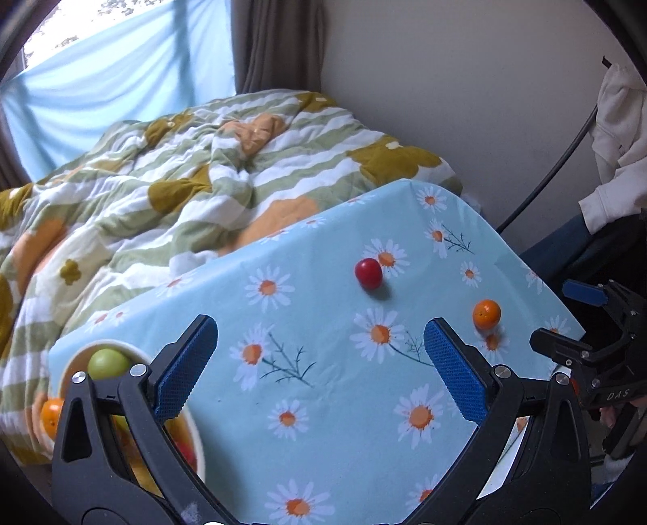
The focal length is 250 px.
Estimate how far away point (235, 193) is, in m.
0.521
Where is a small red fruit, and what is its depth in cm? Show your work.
Pixel: (368, 274)
Edge pixels: (361, 260), (377, 288)
Size in pixels = √((377 - 361)² + (288 - 260)²) = 32 px
Actual size ≈ 3.7 cm
Depth = focal length × actual size / size in pixels = 250 × 3.7 / 32 = 28.9 cm
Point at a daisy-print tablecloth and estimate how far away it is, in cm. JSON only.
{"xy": [323, 396], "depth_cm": 20.6}
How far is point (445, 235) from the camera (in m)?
0.341
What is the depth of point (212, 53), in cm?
91.9
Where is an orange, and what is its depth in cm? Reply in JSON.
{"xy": [486, 313], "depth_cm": 23.8}
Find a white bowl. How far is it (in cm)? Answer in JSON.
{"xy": [121, 347], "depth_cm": 17.0}
